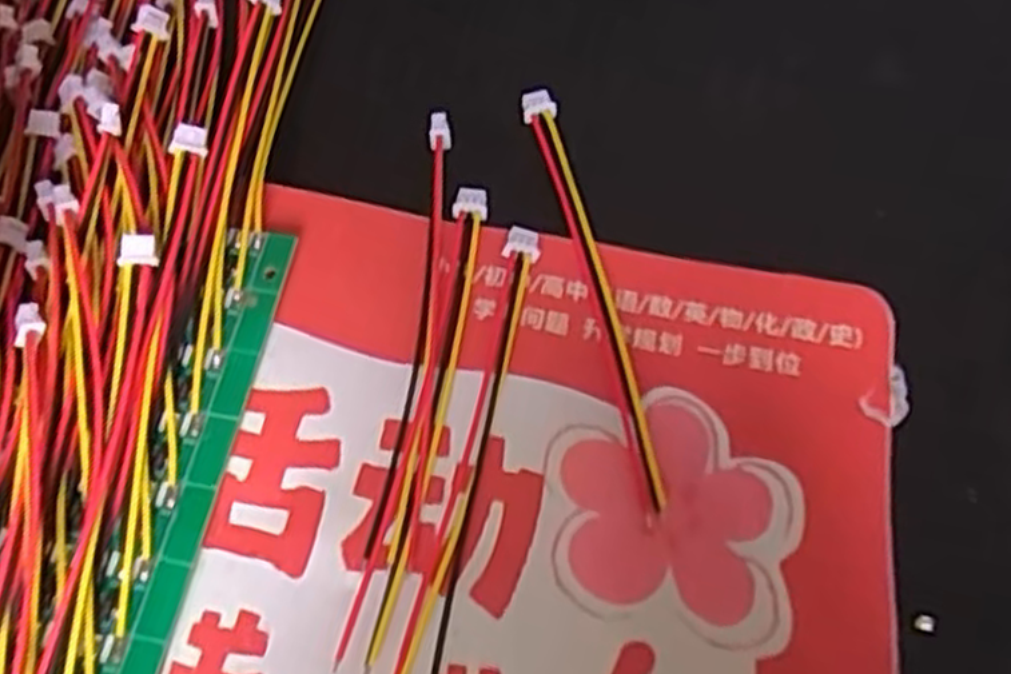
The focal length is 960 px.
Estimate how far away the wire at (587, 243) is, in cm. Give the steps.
Edge pixels: (534, 90), (661, 514)
Real size ~ 6.9 cm
Size in the image = sqrt((661 - 534)**2 + (514 - 90)**2) = 443 px
Depth = focal length * real size / size in the image = 960 * 6.9 / 443 = 15.0 cm
